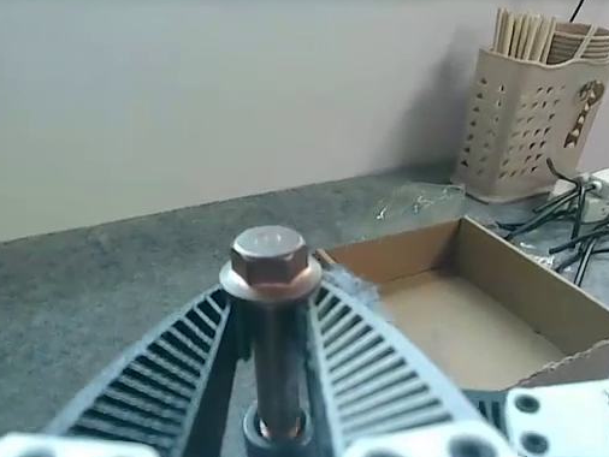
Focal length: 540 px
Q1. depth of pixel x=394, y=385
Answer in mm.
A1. 92 mm

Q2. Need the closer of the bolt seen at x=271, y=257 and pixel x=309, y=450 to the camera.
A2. The bolt seen at x=271, y=257

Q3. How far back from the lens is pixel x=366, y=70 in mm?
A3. 575 mm

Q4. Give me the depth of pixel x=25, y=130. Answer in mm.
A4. 431 mm

